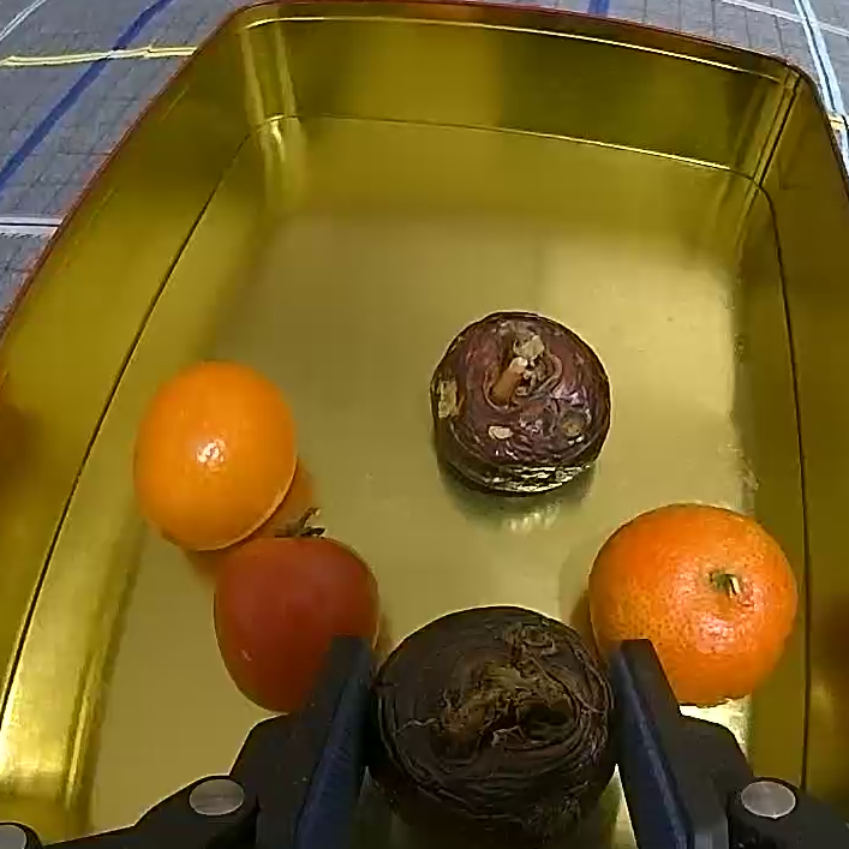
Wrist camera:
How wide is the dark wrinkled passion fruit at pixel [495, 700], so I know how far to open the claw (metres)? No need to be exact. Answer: Looks like 0.03 m.
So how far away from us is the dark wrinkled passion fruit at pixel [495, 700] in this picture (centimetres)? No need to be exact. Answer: Roughly 10 cm.
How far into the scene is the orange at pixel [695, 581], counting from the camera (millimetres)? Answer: 124 mm.
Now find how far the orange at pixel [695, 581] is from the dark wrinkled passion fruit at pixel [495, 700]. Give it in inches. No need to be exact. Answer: Looks like 2 in.
